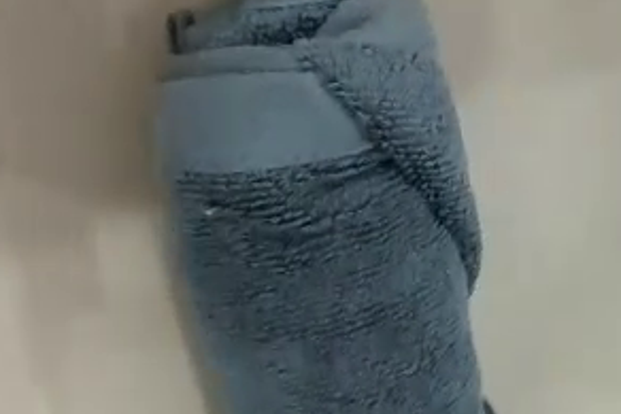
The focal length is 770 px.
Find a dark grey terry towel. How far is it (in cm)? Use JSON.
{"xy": [309, 147], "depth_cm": 16.4}
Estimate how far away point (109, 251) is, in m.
0.215
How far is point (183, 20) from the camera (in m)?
0.199
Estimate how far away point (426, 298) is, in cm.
18.9
